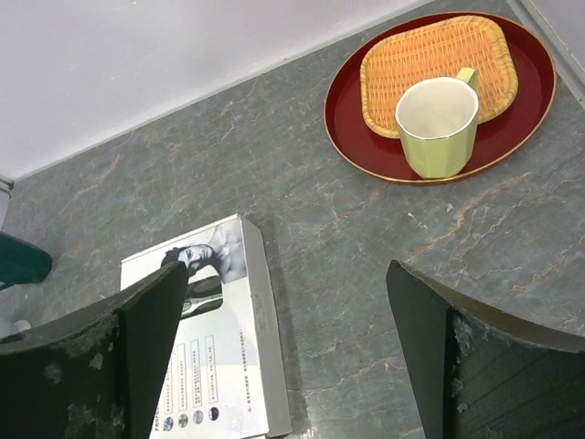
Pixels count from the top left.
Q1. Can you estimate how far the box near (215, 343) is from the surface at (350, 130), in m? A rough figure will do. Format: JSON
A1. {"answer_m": 0.36}

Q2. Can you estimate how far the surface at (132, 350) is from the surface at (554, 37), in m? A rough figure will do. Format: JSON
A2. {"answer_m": 0.64}

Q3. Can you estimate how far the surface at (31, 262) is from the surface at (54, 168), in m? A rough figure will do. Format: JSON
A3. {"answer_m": 0.29}

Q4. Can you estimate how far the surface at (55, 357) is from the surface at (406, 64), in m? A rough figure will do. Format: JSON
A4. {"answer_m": 0.58}

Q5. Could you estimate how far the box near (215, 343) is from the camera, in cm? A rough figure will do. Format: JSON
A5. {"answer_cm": 42}

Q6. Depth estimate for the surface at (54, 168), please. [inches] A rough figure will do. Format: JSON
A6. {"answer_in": 33}

